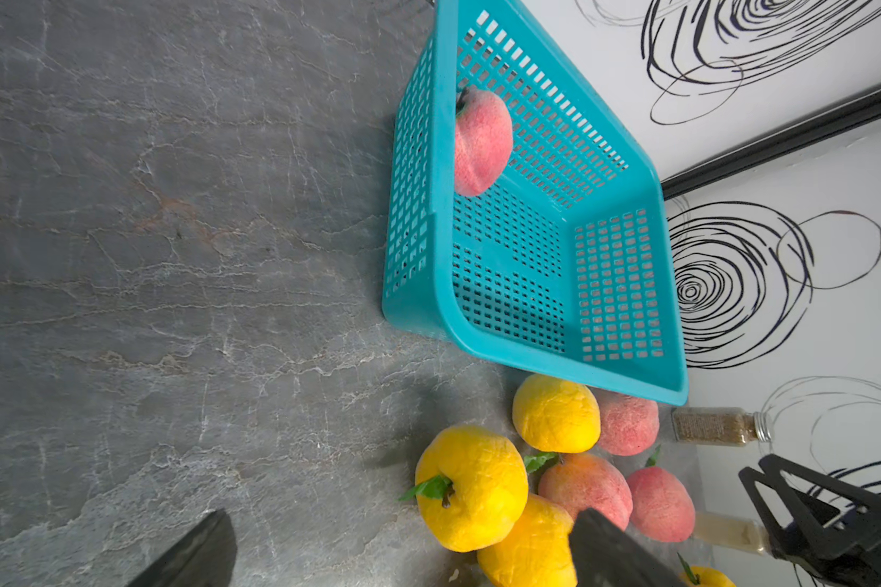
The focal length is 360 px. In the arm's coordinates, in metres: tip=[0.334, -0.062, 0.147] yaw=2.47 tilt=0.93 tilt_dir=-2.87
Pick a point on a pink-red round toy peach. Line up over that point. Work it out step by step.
Pink-red round toy peach: pixel (583, 484)
Spot straight below the gripper: (250, 466)
Error right in the picture: about 0.275 m
Error up in the picture: about -0.031 m
Picture right, in the arm's axes = (cos(yaw), sin(yaw)) = (cos(2.47), sin(2.47)) = (-0.783, 0.622)
Picture up, in the arm's axes = (-sin(yaw), cos(yaw)) = (-0.622, -0.783)
Move = error right * picture right + error up * picture up = 0.275 * (-0.783, 0.622) + (-0.031) * (-0.622, -0.783) = (-0.196, 0.195) m
Goal = tip + move = (0.334, -0.062) + (-0.196, 0.195) = (0.138, 0.133) m
Length of the move = sqrt((-0.196)^2 + 0.195^2) = 0.276 m
Already lined up (within 0.02 m)? 0.276 >= 0.02, so no
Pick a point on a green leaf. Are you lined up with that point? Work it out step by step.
Green leaf: pixel (434, 488)
Spot straight below the gripper: (250, 466)
Error right in the picture: about 0.109 m
Error up in the picture: about -0.018 m
Picture right, in the arm's axes = (cos(yaw), sin(yaw)) = (cos(2.47), sin(2.47)) = (-0.783, 0.622)
Picture up, in the arm's axes = (-sin(yaw), cos(yaw)) = (-0.622, -0.783)
Move = error right * picture right + error up * picture up = 0.109 * (-0.783, 0.622) + (-0.018) * (-0.622, -0.783) = (-0.074, 0.082) m
Goal = tip + move = (0.334, -0.062) + (-0.074, 0.082) = (0.260, 0.020) m
Length of the move = sqrt((-0.074)^2 + 0.082^2) = 0.110 m
Lined up (within 0.02 m)? 0.110 >= 0.02, so no
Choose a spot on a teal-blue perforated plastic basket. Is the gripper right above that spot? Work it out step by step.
Teal-blue perforated plastic basket: pixel (530, 271)
Spot straight below the gripper: (250, 466)
Error right in the picture: about 0.290 m
Error up in the picture: about 0.174 m
Picture right, in the arm's axes = (cos(yaw), sin(yaw)) = (cos(2.47), sin(2.47)) = (-0.783, 0.622)
Picture up, in the arm's axes = (-sin(yaw), cos(yaw)) = (-0.622, -0.783)
Move = error right * picture right + error up * picture up = 0.290 * (-0.783, 0.622) + 0.174 * (-0.622, -0.783) = (-0.335, 0.044) m
Goal = tip + move = (0.334, -0.062) + (-0.335, 0.044) = (-0.001, -0.018) m
Length of the move = sqrt((-0.335)^2 + 0.044^2) = 0.338 m
Lined up (within 0.02 m)? 0.338 >= 0.02, so no
